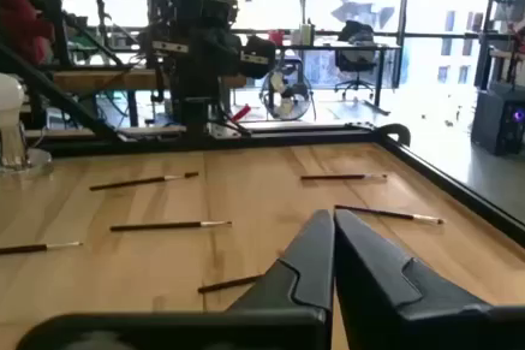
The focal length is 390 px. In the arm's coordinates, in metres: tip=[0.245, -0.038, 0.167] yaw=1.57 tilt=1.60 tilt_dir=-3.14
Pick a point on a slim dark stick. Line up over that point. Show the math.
Slim dark stick: pixel (233, 284)
Where the gripper would land: below the image
Gap right in the image ≈ -0.077 m
Gap up in the image ≈ 0.219 m
Image right, in the arm's axes = (cos(yaw), sin(yaw)) = (cos(1.57), sin(1.57)) = (0.001, 1.000)
Image up, in the arm's axes = (-sin(yaw), cos(yaw)) = (-1.000, 0.001)
Move = gap right × image right + gap up × image up = -0.077 × (0.001, 1.000) + 0.219 × (-1.000, 0.001) = (-0.219, -0.077) m
New position = tip + move = (0.245, -0.038) + (-0.219, -0.077) = (0.026, -0.115) m
Length of the move = √((-0.219)² + (-0.077)²) = 0.232 m
Lined up before moving (within 0.02 m)? 0.232 ≥ 0.02, so no
